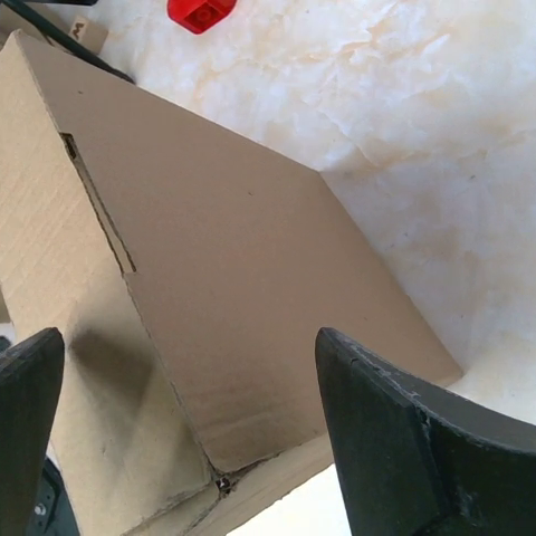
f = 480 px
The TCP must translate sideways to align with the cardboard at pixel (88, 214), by 3.2 centimetres left.
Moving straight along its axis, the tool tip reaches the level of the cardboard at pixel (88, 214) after 3.1 centimetres.
